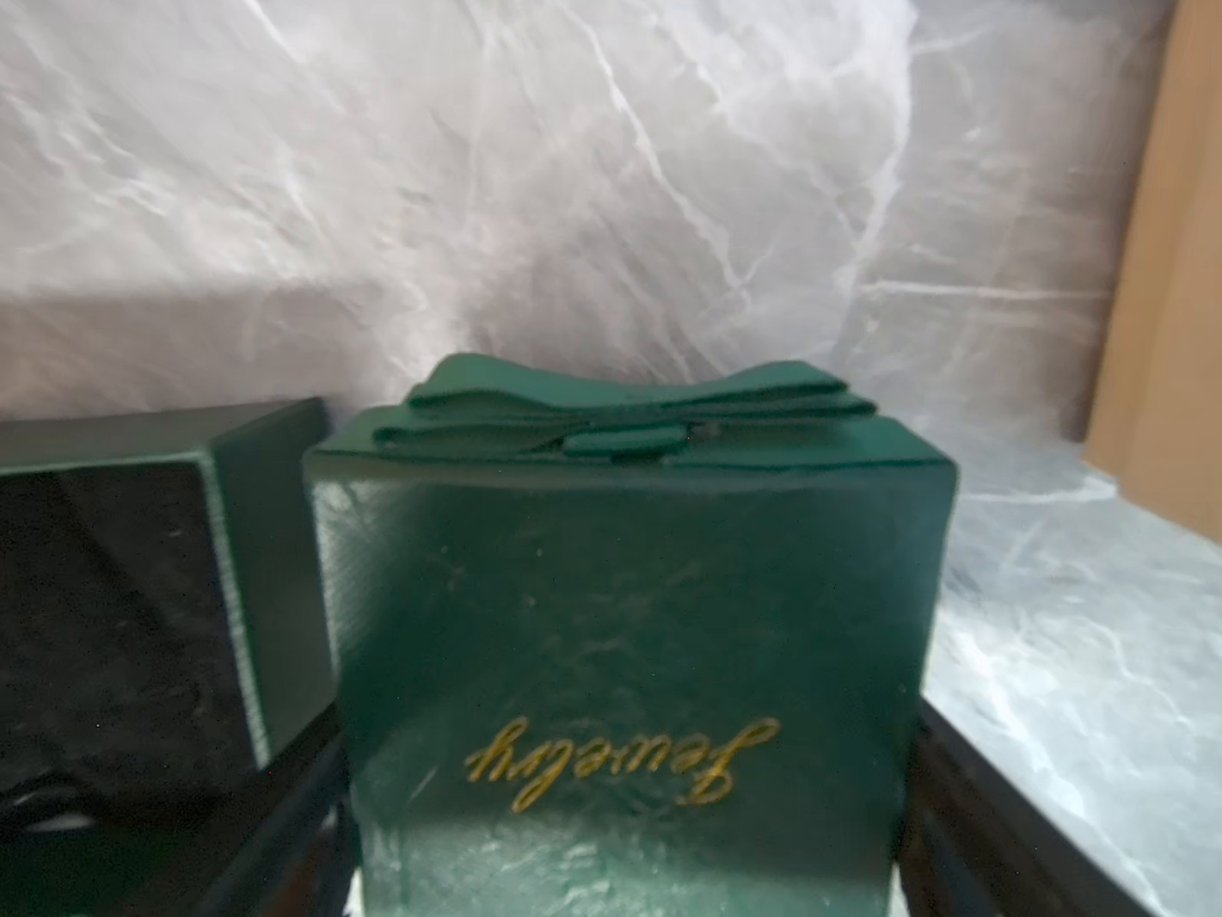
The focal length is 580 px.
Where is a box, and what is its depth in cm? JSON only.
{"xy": [631, 578], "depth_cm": 7.4}
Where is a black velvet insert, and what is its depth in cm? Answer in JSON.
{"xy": [29, 596], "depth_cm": 10.2}
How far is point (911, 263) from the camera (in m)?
0.110
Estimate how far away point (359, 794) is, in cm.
7.8
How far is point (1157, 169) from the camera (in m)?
0.099
